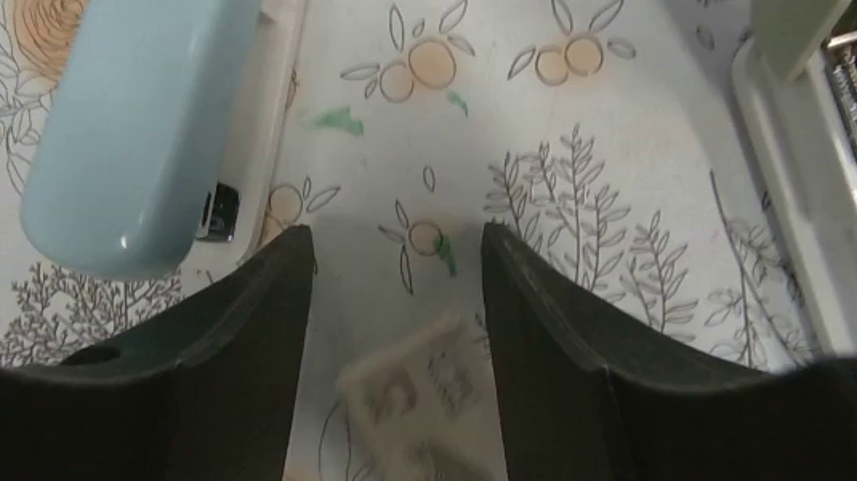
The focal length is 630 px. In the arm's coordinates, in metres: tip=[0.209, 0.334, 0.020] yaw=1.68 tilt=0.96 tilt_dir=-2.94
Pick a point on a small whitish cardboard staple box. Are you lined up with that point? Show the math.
Small whitish cardboard staple box: pixel (422, 401)
Spot straight below the gripper: (400, 239)
Offset right in the image ≈ 0.005 m
Offset up in the image ≈ -0.039 m
Image right, in the arm's axes = (cos(yaw), sin(yaw)) = (cos(1.68), sin(1.68)) = (-0.109, 0.994)
Image up, in the arm's axes = (-sin(yaw), cos(yaw)) = (-0.994, -0.109)
Move = offset right × image right + offset up × image up = 0.005 × (-0.109, 0.994) + (-0.039) × (-0.994, -0.109) = (0.038, 0.009) m
Target = tip + move = (0.209, 0.334) + (0.038, 0.009) = (0.247, 0.343) m
Distance to move = √(0.038² + 0.009²) = 0.039 m
Lined up (within 0.02 m)? 0.039 ≥ 0.02, so no
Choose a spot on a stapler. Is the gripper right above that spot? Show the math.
Stapler: pixel (162, 135)
Spot straight below the gripper: (400, 239)
Offset right in the image ≈ -0.036 m
Offset up in the image ≈ 0.020 m
Image right, in the arm's axes = (cos(yaw), sin(yaw)) = (cos(1.68), sin(1.68)) = (-0.109, 0.994)
Image up, in the arm's axes = (-sin(yaw), cos(yaw)) = (-0.994, -0.109)
Move = offset right × image right + offset up × image up = -0.036 × (-0.109, 0.994) + 0.020 × (-0.994, -0.109) = (-0.016, -0.038) m
Target = tip + move = (0.209, 0.334) + (-0.016, -0.038) = (0.193, 0.296) m
Distance to move = √((-0.016)² + (-0.038)²) = 0.041 m
Lined up (within 0.02 m)? 0.041 ≥ 0.02, so no
